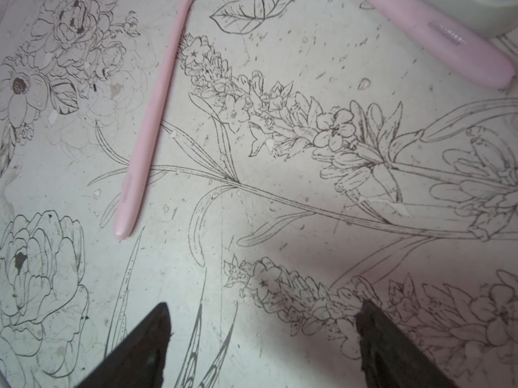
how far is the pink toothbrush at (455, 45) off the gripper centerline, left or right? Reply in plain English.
Probably 9.0 cm right.
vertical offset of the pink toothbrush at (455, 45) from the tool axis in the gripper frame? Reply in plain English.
I'd say 9.0 cm up.
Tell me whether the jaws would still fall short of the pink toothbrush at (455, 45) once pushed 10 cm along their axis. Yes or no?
no
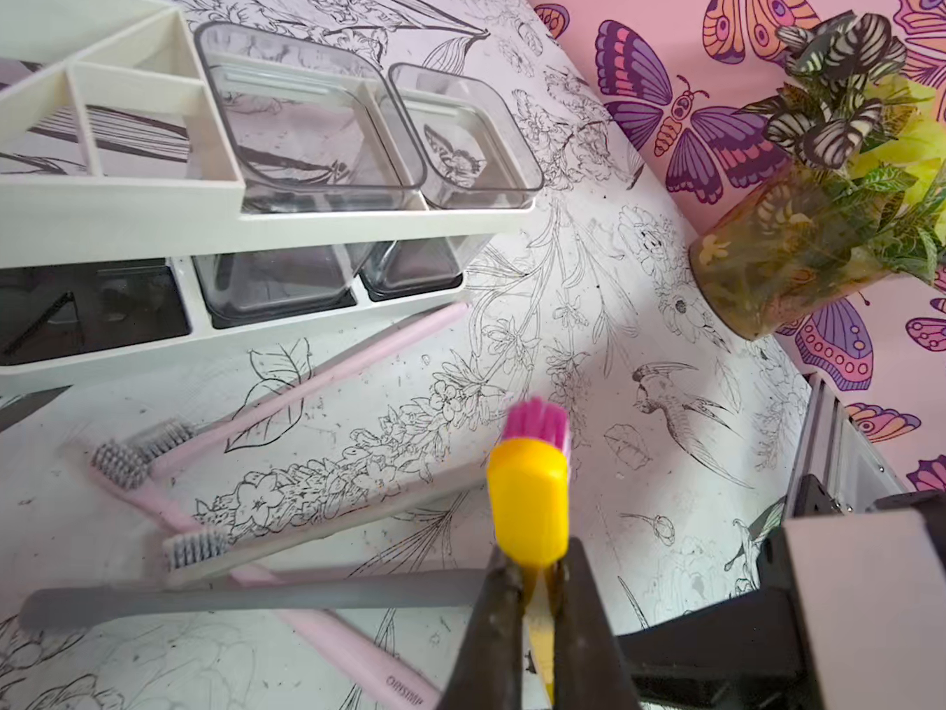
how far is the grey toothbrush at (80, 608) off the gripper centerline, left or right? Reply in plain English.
Probably 15.6 cm left.
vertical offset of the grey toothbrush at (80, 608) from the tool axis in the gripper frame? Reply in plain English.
I'd say 7.2 cm down.
